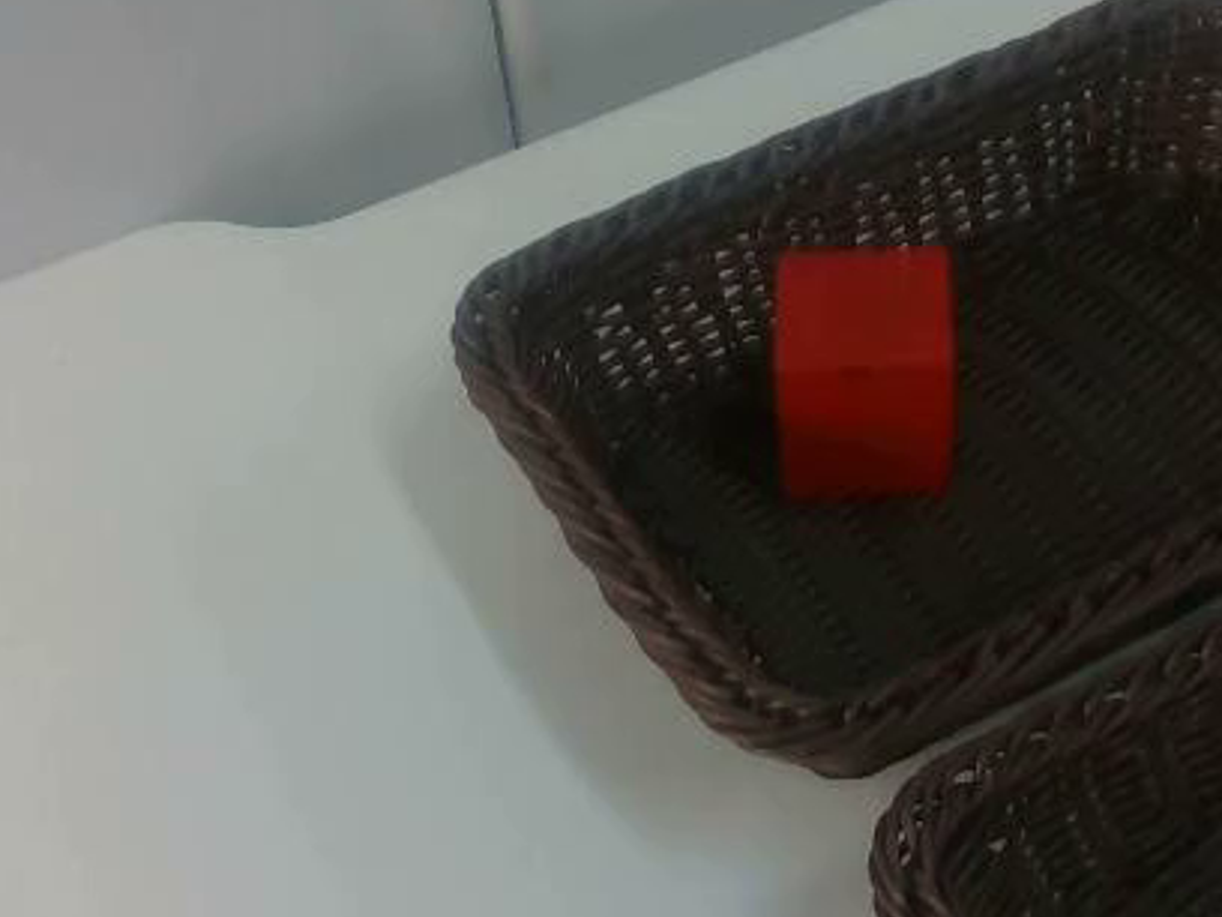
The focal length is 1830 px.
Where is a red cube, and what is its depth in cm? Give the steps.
Position in the image: (867, 316)
Edge pixels: (861, 251), (867, 497)
Apparent span = √((867 − 861)² + (497 − 251)²) = 246 px
True span ≈ 6.8 cm
Distance from the camera = focal length × true span / apparent span = 1830 × 6.8 / 246 = 50.6 cm
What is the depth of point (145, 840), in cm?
50.0
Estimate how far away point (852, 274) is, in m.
0.513
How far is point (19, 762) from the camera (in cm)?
51.4
